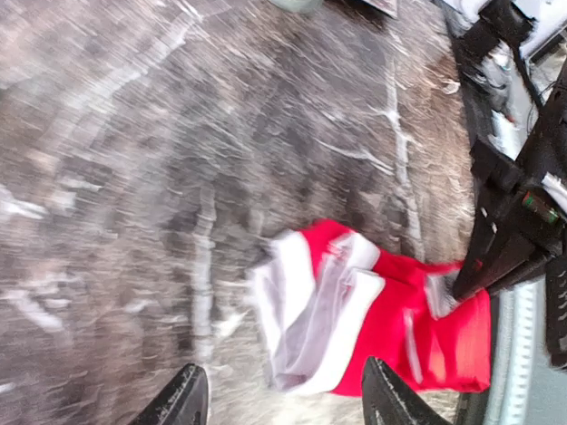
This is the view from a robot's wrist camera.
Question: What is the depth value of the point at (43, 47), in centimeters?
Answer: 19 cm.

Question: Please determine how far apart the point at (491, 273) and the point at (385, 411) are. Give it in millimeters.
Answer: 137 mm.

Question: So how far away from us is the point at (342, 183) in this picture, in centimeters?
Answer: 24 cm.

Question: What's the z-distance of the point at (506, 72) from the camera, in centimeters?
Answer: 43 cm.

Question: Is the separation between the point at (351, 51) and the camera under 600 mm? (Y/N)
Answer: Y.

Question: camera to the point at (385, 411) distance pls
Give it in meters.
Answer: 0.07 m.

